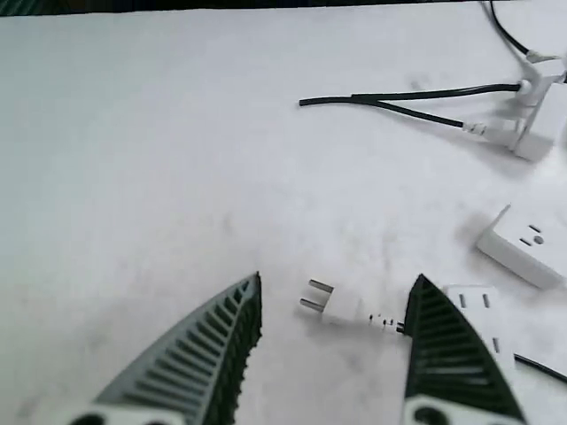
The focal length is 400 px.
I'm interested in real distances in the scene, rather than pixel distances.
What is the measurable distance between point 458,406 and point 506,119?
23.3cm

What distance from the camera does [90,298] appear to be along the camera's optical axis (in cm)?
20.3

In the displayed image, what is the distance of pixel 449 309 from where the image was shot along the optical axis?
106mm

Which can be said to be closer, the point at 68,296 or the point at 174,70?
the point at 68,296

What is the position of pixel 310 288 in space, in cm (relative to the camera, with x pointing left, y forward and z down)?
(-1.8, 20.5, 4.1)

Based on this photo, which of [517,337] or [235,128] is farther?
[235,128]

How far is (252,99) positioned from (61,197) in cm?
13.0

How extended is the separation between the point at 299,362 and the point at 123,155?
0.513ft

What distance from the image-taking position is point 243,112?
259 millimetres

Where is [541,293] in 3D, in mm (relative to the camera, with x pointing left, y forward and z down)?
(-136, 206, 44)

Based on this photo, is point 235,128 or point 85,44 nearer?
point 235,128

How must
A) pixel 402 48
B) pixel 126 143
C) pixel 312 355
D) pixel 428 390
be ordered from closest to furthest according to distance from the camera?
pixel 428 390 → pixel 312 355 → pixel 126 143 → pixel 402 48

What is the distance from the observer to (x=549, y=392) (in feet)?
0.60

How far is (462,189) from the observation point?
233 mm

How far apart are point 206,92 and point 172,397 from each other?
22.0 centimetres

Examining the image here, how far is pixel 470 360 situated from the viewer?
8.9 cm

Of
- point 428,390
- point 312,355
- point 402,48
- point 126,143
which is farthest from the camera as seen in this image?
point 402,48

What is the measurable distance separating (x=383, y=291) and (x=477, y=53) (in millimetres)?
194

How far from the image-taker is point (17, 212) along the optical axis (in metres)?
0.23

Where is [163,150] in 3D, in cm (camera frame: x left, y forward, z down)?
(6.7, 24.6, -3.5)

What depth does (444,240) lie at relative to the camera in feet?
0.72

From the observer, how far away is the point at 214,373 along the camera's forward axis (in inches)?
3.52

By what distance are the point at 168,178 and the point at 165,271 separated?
0.06 m
